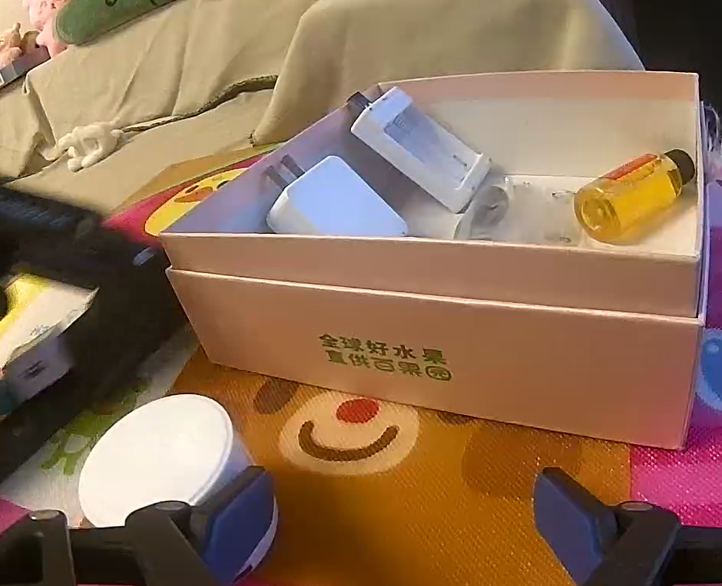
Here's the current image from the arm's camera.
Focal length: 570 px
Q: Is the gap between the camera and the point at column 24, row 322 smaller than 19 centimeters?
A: nope
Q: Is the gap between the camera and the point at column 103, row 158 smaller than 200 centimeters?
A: yep
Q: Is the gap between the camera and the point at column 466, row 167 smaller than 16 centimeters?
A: nope
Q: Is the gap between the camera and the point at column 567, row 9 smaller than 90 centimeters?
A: yep
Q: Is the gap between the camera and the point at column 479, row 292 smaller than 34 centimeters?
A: yep
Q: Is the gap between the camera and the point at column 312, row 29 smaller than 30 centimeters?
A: nope
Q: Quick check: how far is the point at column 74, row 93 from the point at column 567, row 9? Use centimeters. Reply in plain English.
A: Around 126.9 centimeters, point to point.
